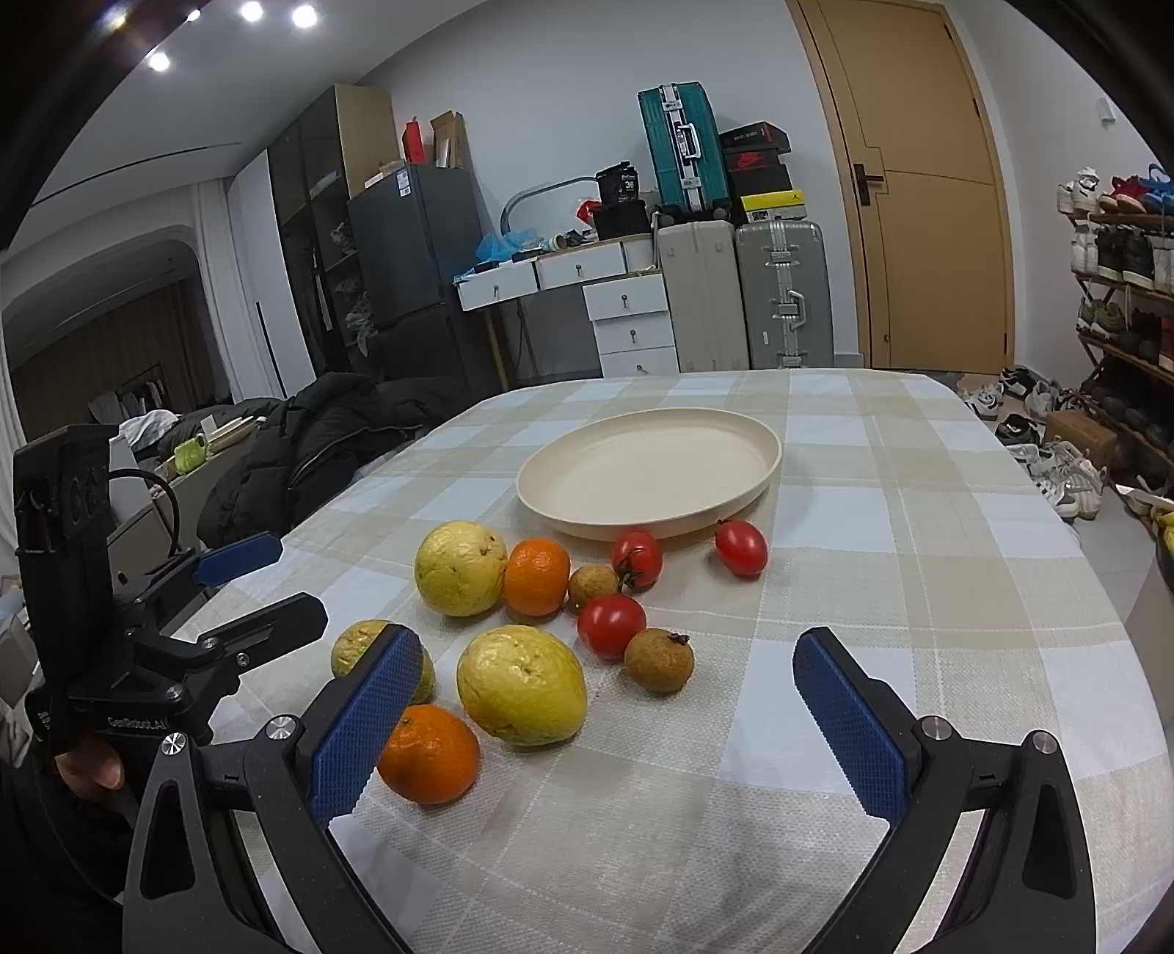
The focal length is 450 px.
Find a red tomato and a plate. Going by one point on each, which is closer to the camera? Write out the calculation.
Red tomato: at (609, 621), depth ≈ 19.4 cm
Plate: at (670, 472), depth ≈ 35.5 cm
Depths: 19.4 < 35.5
Closer to the camera: red tomato
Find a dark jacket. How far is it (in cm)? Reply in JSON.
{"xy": [336, 425], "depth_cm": 76.5}
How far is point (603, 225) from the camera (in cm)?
169.7
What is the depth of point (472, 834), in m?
0.132
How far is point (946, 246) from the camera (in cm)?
149.4
